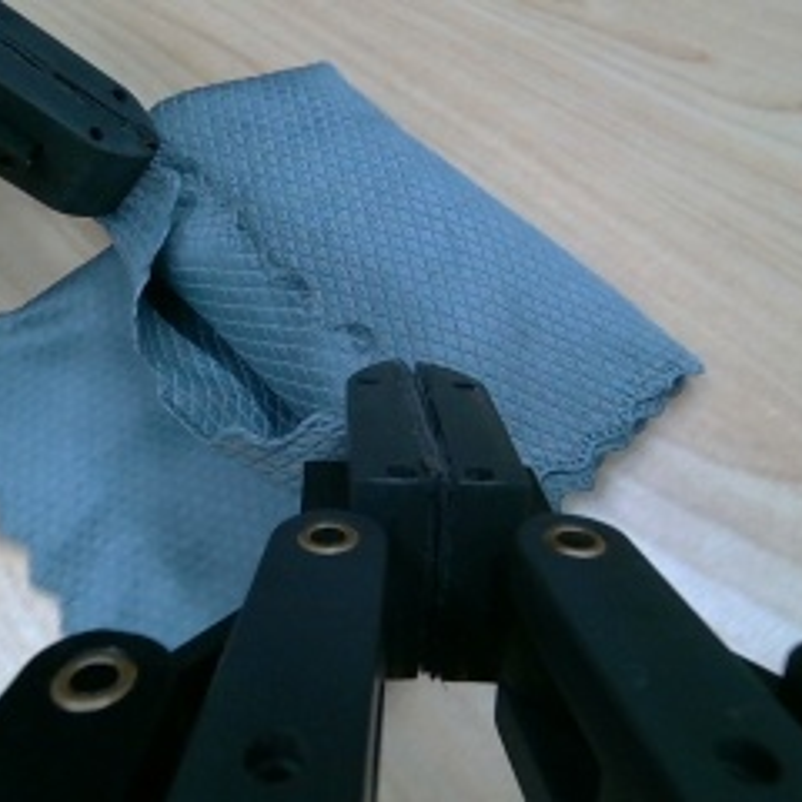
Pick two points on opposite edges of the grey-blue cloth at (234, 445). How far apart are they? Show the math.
True size ≈ 12.4 cm
Edge pixels: (66, 628), (472, 188)
Apparent size = √((472 − 66)² + (628 − 188)²) = 599 px
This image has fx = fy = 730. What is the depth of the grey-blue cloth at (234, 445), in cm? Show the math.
Depth = focal length × true size / apparent size = 730 × 12.4 / 599 = 15.1 cm
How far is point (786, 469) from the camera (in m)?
0.148
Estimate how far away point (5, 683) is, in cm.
13.7
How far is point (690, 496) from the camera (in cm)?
14.7
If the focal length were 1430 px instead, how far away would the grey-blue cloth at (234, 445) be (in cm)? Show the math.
Depth = focal length × true size / apparent size = 1430 × 12.4 / 599 = 29.6 cm
